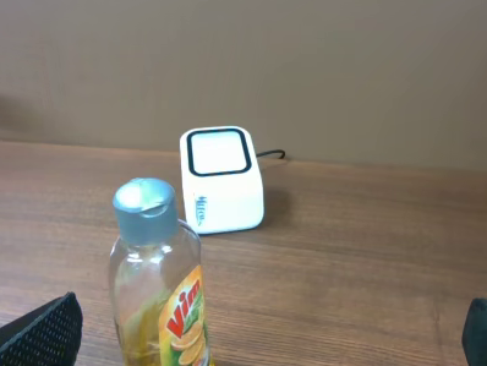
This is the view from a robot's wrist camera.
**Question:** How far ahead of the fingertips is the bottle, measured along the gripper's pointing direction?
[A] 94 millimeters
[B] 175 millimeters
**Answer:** A

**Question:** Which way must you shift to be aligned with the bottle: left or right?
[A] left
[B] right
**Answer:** A

